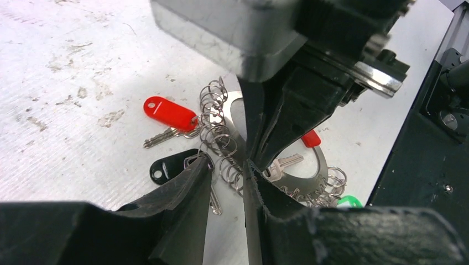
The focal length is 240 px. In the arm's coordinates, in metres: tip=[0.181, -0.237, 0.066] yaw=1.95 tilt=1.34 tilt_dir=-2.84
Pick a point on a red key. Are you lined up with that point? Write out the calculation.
Red key: pixel (161, 110)
Where the gripper would land if lowered vertically: (224, 162)
Error right in the picture ~ -0.043 m
Error up in the picture ~ 0.059 m
Picture right, in the arm's axes = (cos(yaw), sin(yaw)) = (cos(1.95), sin(1.95)) = (-0.370, 0.929)
Picture up, in the arm's axes = (-sin(yaw), cos(yaw)) = (-0.929, -0.370)
Move = error right * picture right + error up * picture up = -0.043 * (-0.370, 0.929) + 0.059 * (-0.929, -0.370) = (-0.039, -0.062) m
New position = tip + move = (0.181, -0.237) + (-0.039, -0.062) = (0.142, -0.299) m
Length of the move = sqrt((-0.039)**2 + (-0.062)**2) = 0.073 m
Lined up (within 0.02 m)? 0.073 >= 0.02, so no
